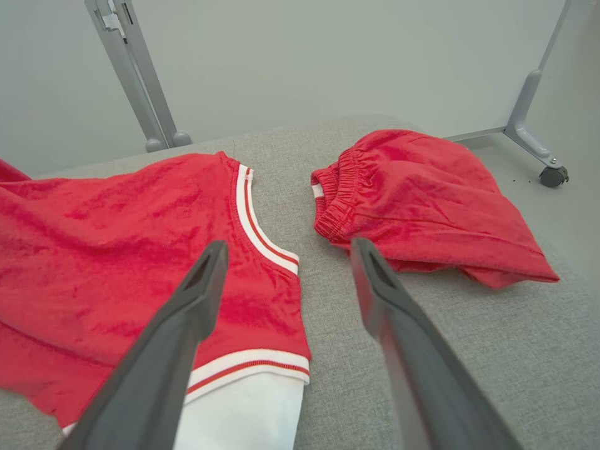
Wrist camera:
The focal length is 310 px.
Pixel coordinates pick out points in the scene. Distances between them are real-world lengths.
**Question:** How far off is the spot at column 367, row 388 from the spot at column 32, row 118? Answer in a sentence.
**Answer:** They're about 75.8 centimetres apart.

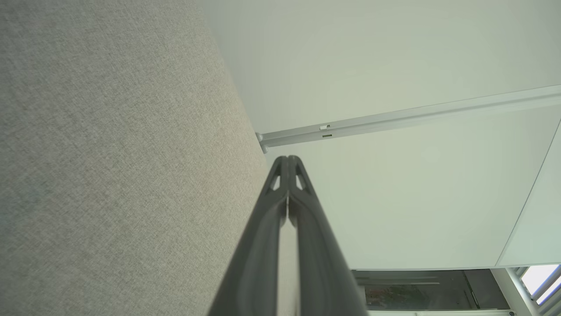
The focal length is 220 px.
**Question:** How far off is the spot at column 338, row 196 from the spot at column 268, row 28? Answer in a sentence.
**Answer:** They're about 67.6 centimetres apart.

